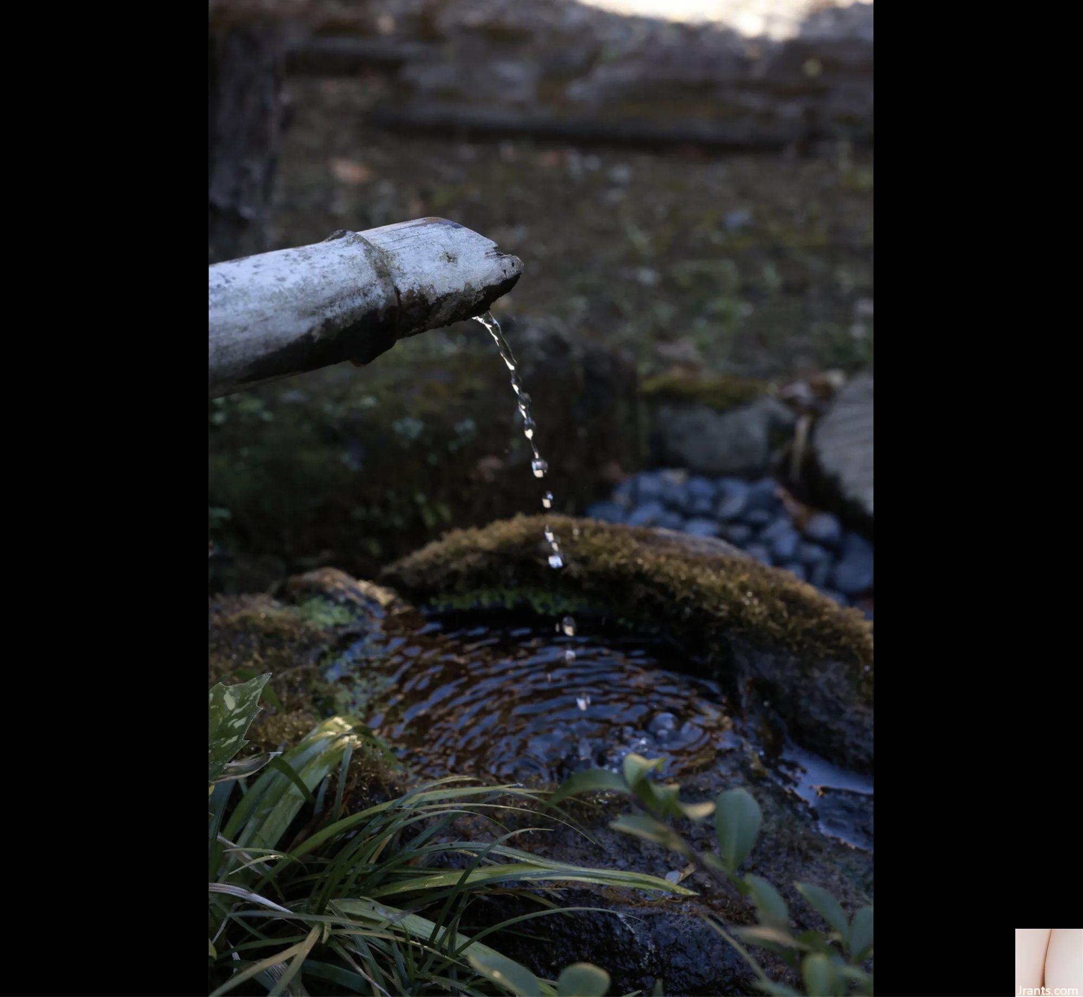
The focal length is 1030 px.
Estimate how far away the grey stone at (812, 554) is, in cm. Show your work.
Edges: (797, 553), (832, 558)
True size ≈ 13.0 cm
Size in pixels = √((832 − 797)² + (558 − 553)²) = 35 px
Depth = focal length × true size / size in pixels = 1030 × 13.0 / 35 = 382.6 cm
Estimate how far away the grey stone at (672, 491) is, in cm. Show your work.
Edges: (673, 469), (674, 509)
True size ≈ 16.1 cm
Size in pixels = √((674 − 673)² + (509 − 469)²) = 40 px
Depth = focal length × true size / size in pixels = 1030 × 16.1 / 40 = 414.6 cm
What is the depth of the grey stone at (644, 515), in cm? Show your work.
Edges: (626, 521), (666, 511)
True size ≈ 15.8 cm
Size in pixels = √((666 − 626)² + (521 − 511)²) = 41 px
Depth = focal length × true size / size in pixels = 1030 × 15.8 / 41 = 396.9 cm
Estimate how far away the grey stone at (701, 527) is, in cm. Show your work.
Edges: (683, 525), (718, 529)
True size ≈ 13.2 cm
Size in pixels = √((718 − 683)² + (529 − 525)²) = 35 px
Depth = focal length × true size / size in pixels = 1030 × 13.2 / 35 = 388.5 cm
